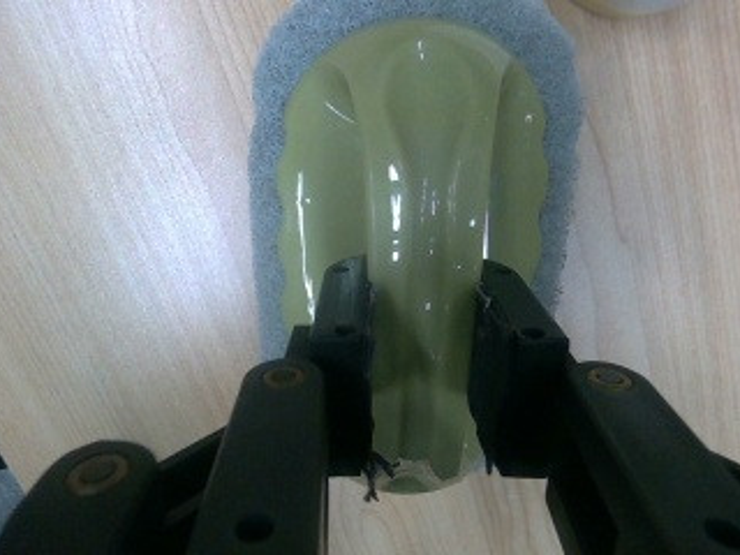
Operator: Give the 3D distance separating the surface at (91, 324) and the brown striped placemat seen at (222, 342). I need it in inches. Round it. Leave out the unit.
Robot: Not found
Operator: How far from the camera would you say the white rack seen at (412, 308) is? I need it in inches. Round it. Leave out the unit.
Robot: White rack not found
